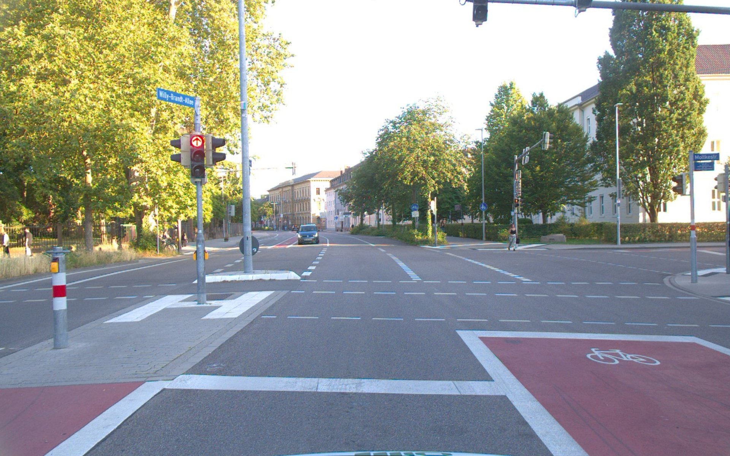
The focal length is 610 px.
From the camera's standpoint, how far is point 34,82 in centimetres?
2646

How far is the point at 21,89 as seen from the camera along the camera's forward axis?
2999 cm

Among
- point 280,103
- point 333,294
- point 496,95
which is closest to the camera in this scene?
point 333,294

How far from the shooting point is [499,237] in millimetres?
46645

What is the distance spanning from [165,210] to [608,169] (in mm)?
30937

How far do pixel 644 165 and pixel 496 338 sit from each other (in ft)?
122

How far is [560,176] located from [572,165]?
2.74 metres

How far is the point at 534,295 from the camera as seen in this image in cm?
1382

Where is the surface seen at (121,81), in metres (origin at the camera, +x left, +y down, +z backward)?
(11.85, -6.50, -29.22)

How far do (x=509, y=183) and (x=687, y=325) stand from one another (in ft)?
126

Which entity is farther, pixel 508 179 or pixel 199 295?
pixel 508 179

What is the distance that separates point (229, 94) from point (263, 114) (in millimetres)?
6089

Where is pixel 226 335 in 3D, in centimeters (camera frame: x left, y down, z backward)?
(202, 148, -855)

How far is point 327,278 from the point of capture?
17.8 metres

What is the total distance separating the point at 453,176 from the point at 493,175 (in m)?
5.55

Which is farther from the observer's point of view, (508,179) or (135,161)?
(508,179)

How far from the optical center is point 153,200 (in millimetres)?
39597

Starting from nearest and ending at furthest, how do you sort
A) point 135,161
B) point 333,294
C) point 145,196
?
point 333,294, point 135,161, point 145,196

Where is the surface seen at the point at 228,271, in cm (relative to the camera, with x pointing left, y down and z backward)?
(499, 157, -2154)

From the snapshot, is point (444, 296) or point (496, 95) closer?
point (444, 296)

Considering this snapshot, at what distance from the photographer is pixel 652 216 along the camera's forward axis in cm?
4450

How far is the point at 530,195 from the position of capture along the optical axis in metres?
47.9

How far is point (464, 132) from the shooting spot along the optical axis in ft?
143
